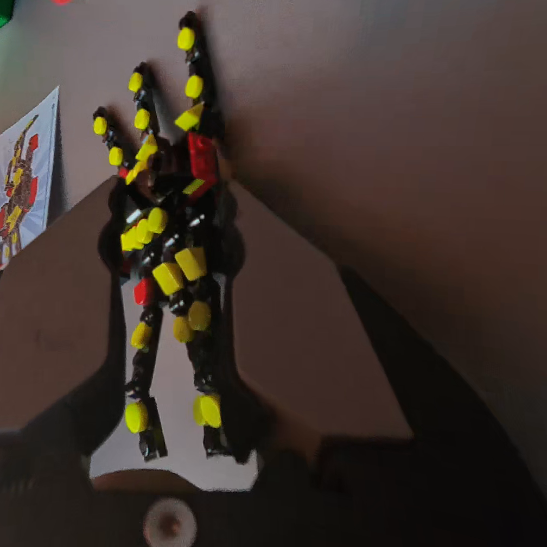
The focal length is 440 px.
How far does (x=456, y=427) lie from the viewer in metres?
0.075

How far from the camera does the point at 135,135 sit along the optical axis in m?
0.184

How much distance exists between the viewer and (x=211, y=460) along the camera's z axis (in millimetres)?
150

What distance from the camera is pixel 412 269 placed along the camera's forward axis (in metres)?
0.121

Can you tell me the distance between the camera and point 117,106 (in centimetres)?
19.4

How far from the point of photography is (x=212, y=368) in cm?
12.3

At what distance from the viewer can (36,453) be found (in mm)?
60

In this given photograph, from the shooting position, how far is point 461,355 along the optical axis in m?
0.115

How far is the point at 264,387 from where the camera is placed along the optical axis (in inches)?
2.90

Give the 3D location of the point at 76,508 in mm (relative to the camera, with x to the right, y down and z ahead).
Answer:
(-24, 27, 51)
